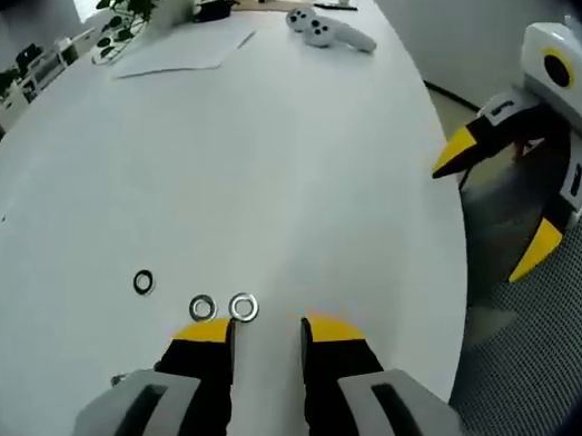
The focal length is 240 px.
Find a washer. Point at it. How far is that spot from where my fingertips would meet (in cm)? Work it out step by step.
Where the fingertips would meet: at (259, 306), depth: about 12.4 cm
Washer: at (244, 297), depth: about 14.8 cm
Forward = object depth - fingertip depth = 14.8 - 12.4 = 2.4 cm
Right of the fingertips: about -1.0 cm
Down from the fingertips: about 0.3 cm
Distance = sqrt(forward^2 + right^2 + down^2) = sqrt(2.4^2 + (-1.0)^2 + 0.3^2) = 2.6 cm
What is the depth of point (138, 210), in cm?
18.6
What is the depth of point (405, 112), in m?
0.232
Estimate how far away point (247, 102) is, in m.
0.247
